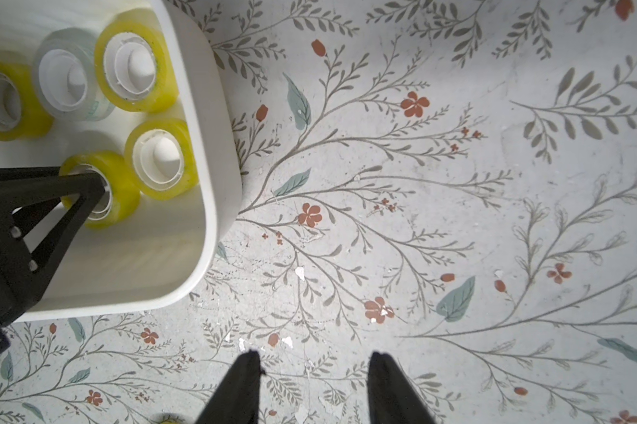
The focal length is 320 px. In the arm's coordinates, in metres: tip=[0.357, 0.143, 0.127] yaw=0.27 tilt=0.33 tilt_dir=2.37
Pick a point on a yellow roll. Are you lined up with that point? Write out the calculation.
Yellow roll: at (6, 109)
Going straight down, the gripper lands at: (353, 234)
Gap right in the image: about -0.247 m
Gap up in the image: about 0.076 m
Image right, in the arm's axes = (cos(yaw), sin(yaw)) = (cos(0.27), sin(0.27)) = (0.964, 0.267)
Image up, in the arm's axes = (-sin(yaw), cos(yaw)) = (-0.267, 0.964)
Move = gap right * image right + gap up * image up = -0.247 * (0.964, 0.267) + 0.076 * (-0.267, 0.964) = (-0.258, 0.007) m
New position = tip + move = (0.357, 0.143) + (-0.258, 0.007) = (0.099, 0.150) m
Distance to move = sqrt((-0.258)^2 + 0.007^2) = 0.258 m
Lined up (within 0.02 m)? 0.258 >= 0.02, so no
